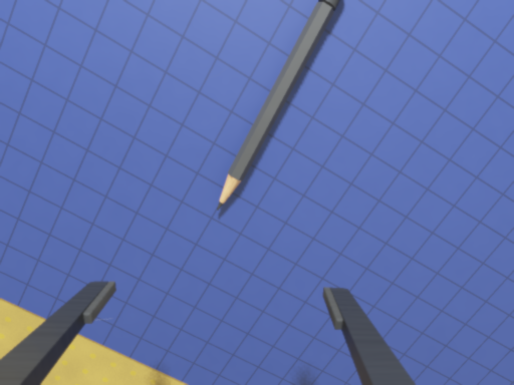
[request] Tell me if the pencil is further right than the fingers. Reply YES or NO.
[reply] YES.
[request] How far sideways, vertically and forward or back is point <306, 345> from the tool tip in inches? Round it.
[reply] 2 inches right, then 3 inches down, then 2 inches forward.
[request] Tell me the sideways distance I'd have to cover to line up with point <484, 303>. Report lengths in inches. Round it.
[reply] 6 inches right.
